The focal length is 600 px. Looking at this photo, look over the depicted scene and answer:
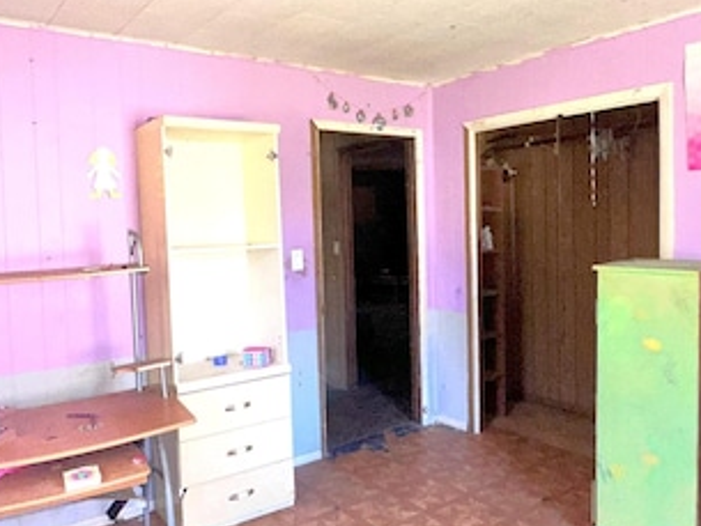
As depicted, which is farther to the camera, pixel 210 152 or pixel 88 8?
pixel 210 152

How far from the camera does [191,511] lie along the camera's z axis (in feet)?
9.40

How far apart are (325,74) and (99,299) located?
1944mm

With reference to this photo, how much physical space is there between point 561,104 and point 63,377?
3.04 meters

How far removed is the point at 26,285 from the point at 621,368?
108 inches

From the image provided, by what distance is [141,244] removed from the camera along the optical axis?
295 centimetres

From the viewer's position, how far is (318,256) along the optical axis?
12.5ft

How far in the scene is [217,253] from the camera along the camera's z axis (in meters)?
3.30

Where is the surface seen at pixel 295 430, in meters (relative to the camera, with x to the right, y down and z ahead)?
(-0.35, 1.04, 3.78)

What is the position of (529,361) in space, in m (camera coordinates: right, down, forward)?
(1.43, 0.78, 4.90)

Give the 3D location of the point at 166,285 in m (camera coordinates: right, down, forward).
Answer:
(-0.87, 0.10, 2.80)

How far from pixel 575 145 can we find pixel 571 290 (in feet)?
3.51

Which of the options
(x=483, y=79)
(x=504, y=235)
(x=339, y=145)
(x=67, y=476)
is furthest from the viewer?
(x=339, y=145)

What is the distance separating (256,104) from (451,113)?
1.41 meters

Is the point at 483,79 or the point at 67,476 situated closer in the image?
the point at 67,476

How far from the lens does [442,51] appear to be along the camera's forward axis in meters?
3.44

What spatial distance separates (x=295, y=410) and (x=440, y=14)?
2.41m

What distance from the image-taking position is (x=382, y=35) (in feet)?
10.2

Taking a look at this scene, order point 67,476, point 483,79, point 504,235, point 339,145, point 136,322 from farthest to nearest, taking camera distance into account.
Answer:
point 339,145 > point 504,235 > point 483,79 > point 136,322 > point 67,476

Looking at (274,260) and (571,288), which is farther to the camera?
(571,288)

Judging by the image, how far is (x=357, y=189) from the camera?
6.27 meters

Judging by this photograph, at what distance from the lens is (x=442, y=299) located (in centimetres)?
433

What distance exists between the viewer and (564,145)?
14.6 feet
